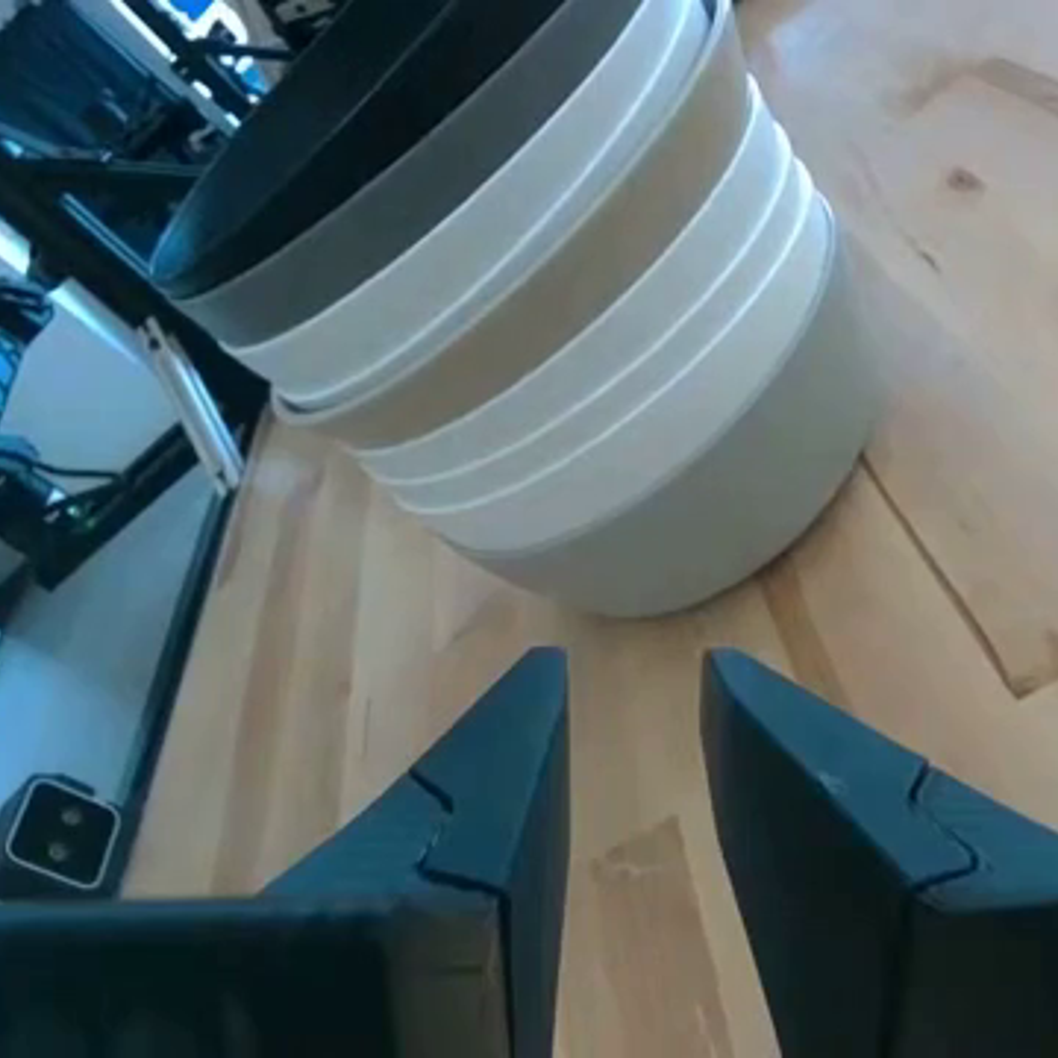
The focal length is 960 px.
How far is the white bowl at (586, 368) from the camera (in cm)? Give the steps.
Actual span ~ 12.9 cm
Edge pixels: (405, 498), (792, 159)
Span in the image = sqrt((792 - 405)**2 + (498 - 159)**2) = 514 px
Distance = focal length * actual span / span in the image = 960 * 12.9 / 514 = 24.1 cm
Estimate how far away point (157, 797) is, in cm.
46.6
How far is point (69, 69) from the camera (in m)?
2.22
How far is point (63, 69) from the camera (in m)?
2.22
